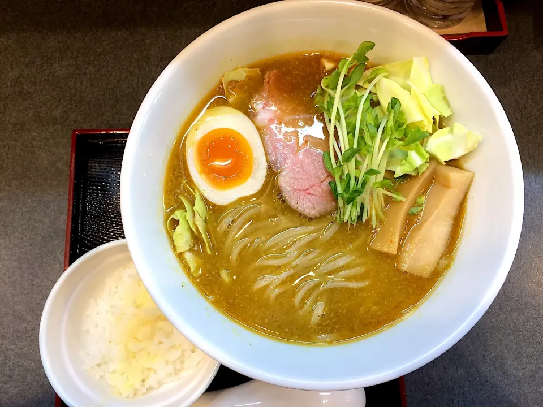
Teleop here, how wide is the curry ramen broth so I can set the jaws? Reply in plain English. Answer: I'd estimate 160 mm.
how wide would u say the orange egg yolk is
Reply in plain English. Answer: I'd put it at 34 mm.
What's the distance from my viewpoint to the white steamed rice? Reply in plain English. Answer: The white steamed rice sits about 359 mm away.
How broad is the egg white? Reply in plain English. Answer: My estimate is 45 mm.
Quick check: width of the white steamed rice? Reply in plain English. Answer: Probably around 71 mm.
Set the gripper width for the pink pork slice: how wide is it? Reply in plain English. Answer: 35 mm
